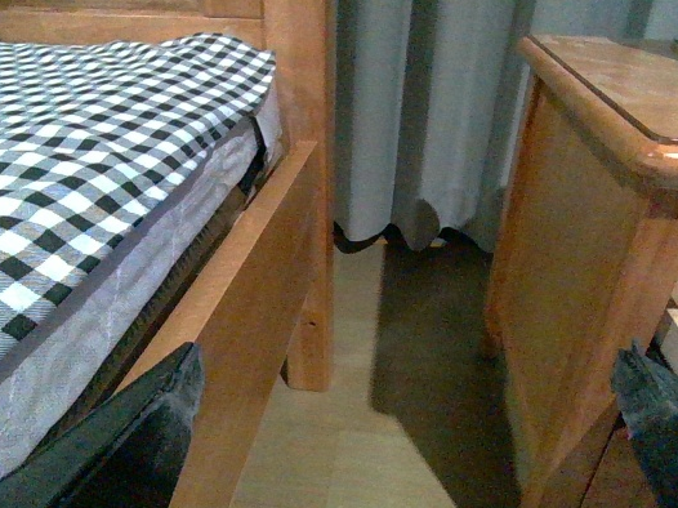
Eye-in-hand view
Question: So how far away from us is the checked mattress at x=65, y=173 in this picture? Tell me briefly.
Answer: Depth: 24.4 cm.

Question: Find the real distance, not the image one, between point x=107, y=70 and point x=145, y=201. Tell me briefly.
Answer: Straight line: 21.6 cm.

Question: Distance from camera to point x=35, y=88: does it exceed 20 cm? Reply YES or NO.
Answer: YES

